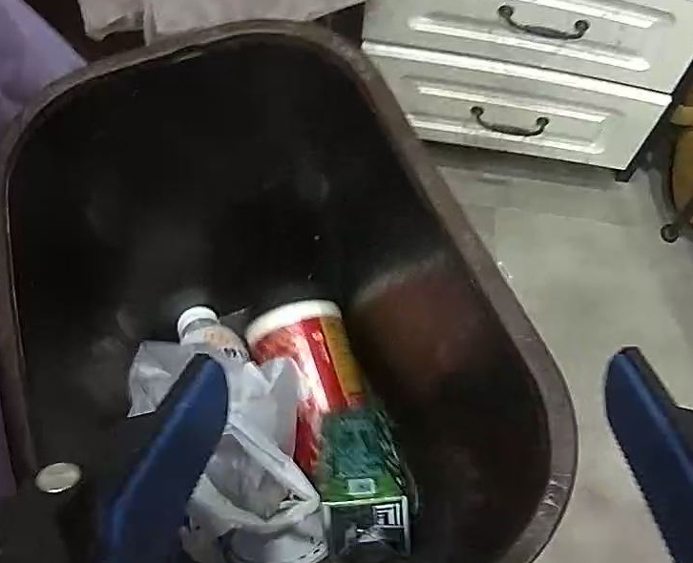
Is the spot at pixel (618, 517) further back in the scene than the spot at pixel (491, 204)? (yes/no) no
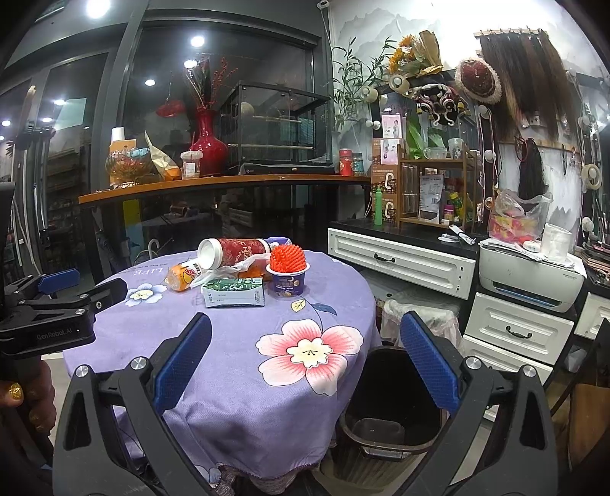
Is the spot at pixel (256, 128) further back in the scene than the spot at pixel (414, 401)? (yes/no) yes
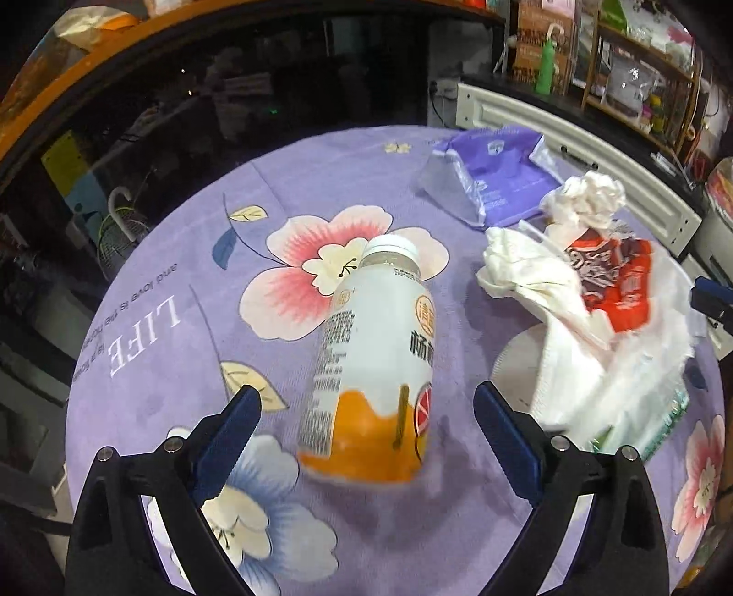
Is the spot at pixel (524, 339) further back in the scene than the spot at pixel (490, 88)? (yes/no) no
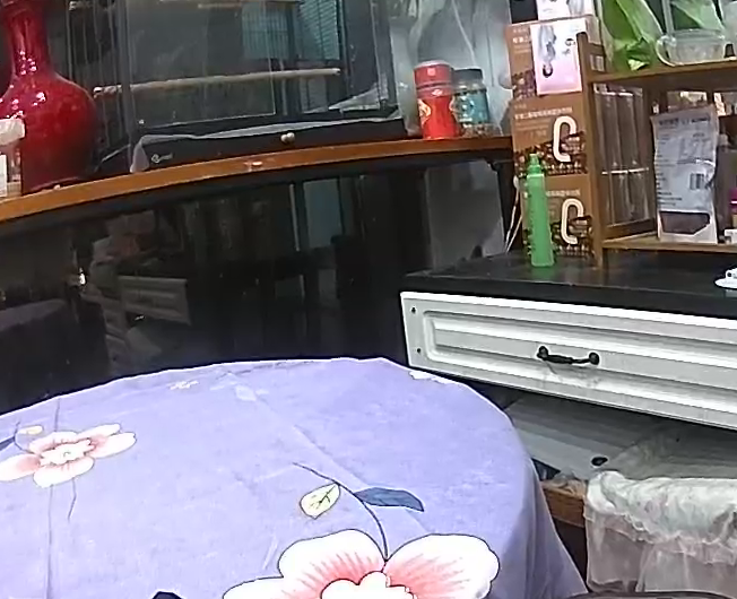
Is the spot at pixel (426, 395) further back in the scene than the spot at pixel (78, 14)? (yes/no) no
